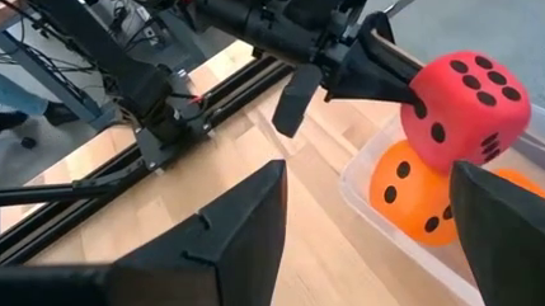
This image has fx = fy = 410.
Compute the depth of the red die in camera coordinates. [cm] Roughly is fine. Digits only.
33
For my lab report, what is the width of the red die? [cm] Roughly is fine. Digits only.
10
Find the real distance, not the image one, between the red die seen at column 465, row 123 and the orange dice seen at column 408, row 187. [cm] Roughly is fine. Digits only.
9
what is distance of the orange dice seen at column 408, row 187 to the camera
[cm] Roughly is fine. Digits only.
38
